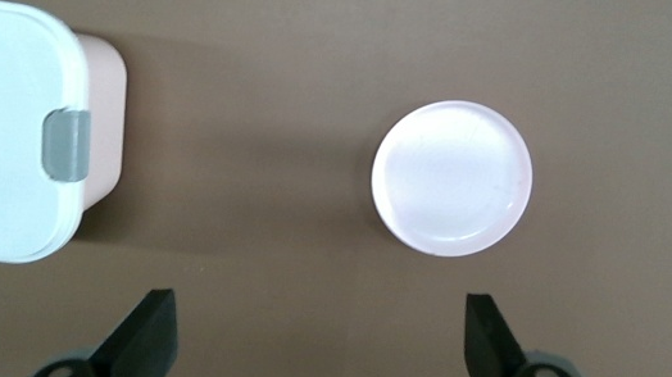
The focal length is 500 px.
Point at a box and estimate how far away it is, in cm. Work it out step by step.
Pixel: (1, 148)
Edges: (35, 8), (35, 260)
Size in the image = 260 - 8 = 252 px
Physical size ≈ 23.5 cm
Distance = focal length · physical size / size in the image = 500 · 23.5 / 252 = 46.6 cm
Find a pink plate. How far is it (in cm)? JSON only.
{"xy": [454, 177], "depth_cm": 59.4}
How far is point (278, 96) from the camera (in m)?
0.589
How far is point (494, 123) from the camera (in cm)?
57.9
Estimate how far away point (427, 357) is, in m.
0.628
